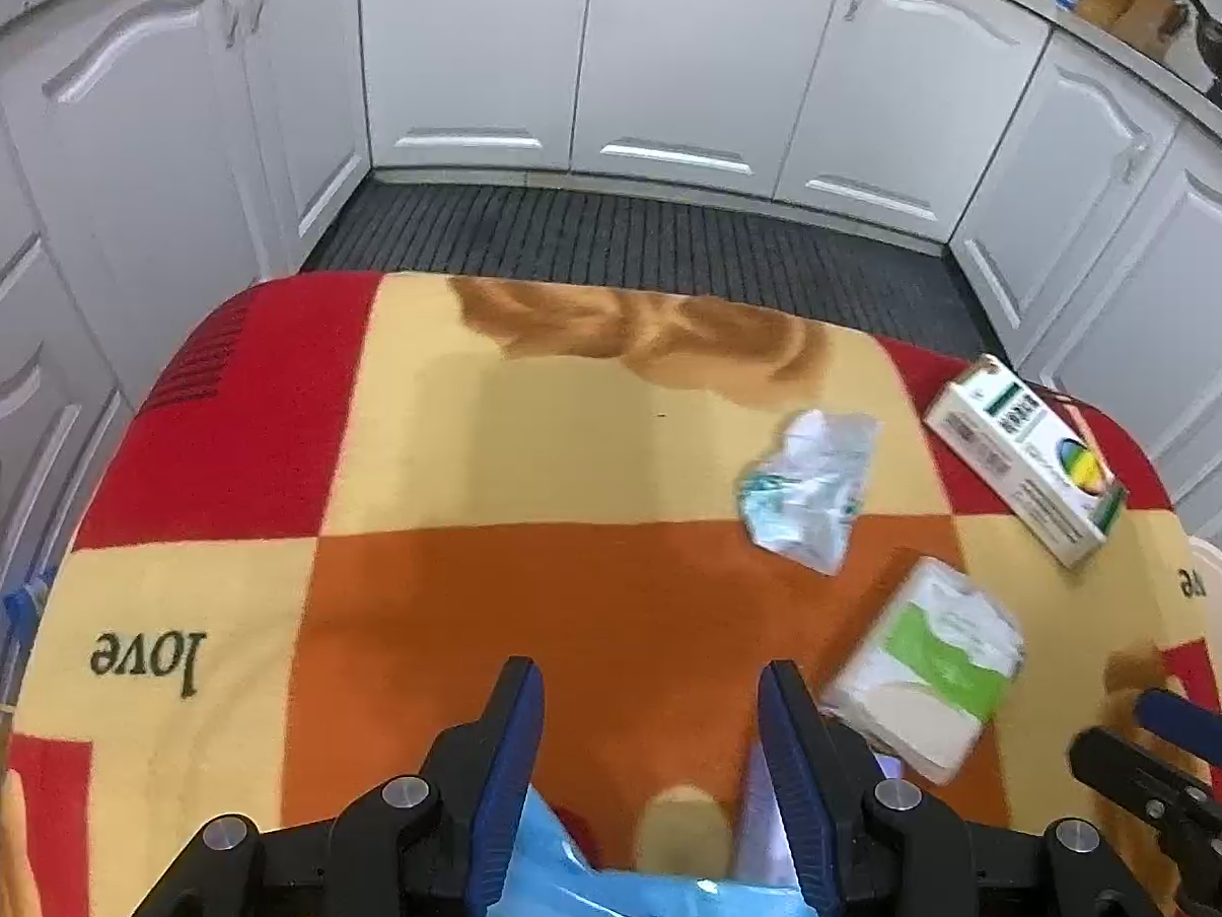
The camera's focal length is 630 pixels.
Which way must the white-and-green carton at pixel [1026, 457] move to reach the crumpled wrapper at pixel [806, 489], left or right?
left

Please say whether the crumpled wrapper at pixel [806, 489] is too wide for gripper fingers that open to 10 cm. Yes or no?
No

Up or down: where is the crumpled wrapper at pixel [806, 489] in the image relative to the white-and-green wrapped pack at pixel [930, 678]?
up

To be placed on the white-and-green wrapped pack at pixel [930, 678], does the white-and-green carton at pixel [1026, 457] have to go down or up in the frame?
down

